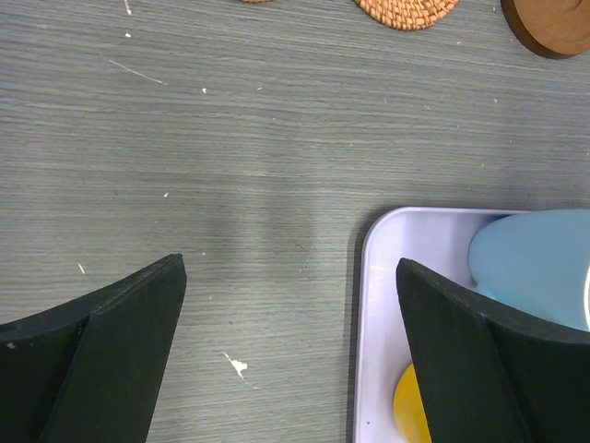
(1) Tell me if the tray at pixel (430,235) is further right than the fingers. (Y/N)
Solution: Y
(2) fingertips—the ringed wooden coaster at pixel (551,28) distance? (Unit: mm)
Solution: ~299 millimeters
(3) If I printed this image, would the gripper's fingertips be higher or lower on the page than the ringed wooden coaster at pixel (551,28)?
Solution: lower
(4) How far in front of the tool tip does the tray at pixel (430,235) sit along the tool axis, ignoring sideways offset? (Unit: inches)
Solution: ~3.4 inches
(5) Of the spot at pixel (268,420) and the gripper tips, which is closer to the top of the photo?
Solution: the gripper tips
